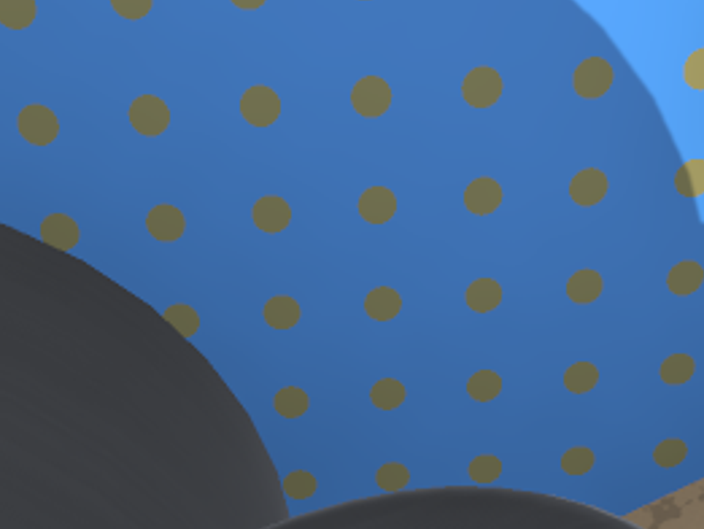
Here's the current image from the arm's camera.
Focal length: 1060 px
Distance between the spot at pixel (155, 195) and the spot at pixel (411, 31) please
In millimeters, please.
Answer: 29
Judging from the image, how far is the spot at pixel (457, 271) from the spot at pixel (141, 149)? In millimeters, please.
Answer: 34
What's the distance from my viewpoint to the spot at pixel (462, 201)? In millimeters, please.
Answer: 108
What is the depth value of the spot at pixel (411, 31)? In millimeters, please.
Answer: 102
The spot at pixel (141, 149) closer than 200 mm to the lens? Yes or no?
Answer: yes
